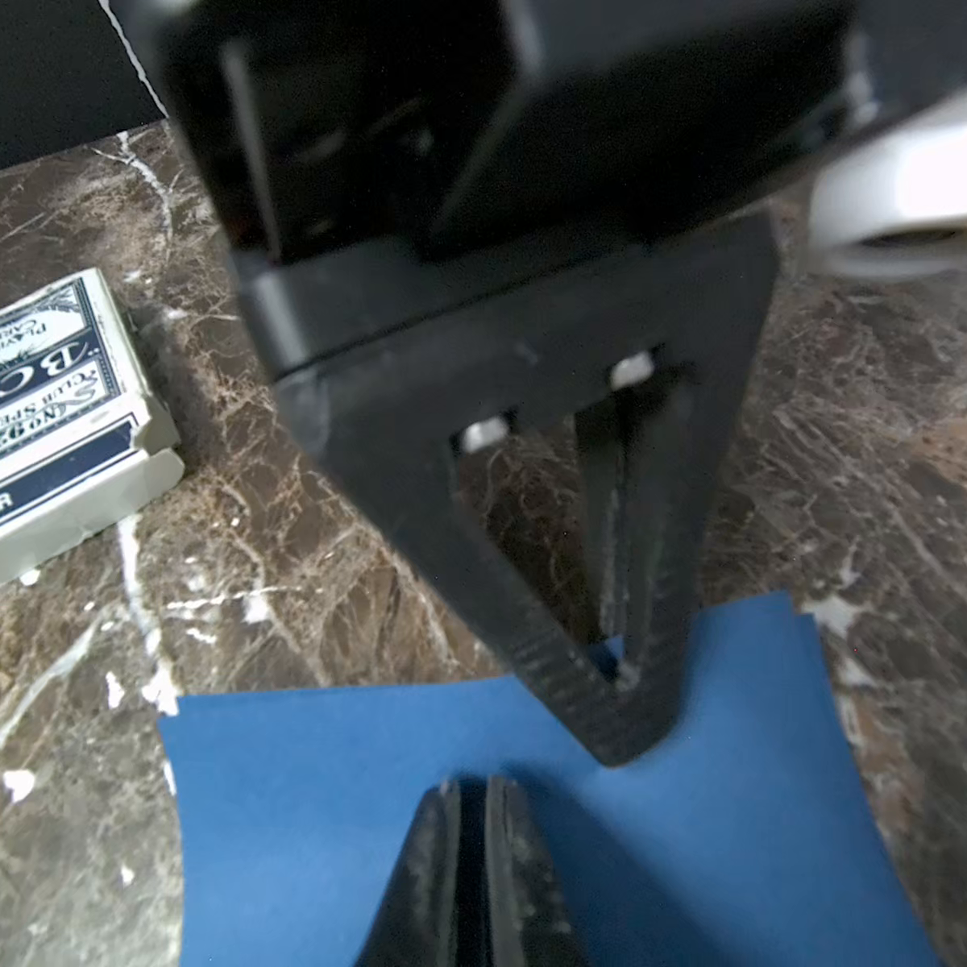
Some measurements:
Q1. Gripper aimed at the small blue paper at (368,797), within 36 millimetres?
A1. yep

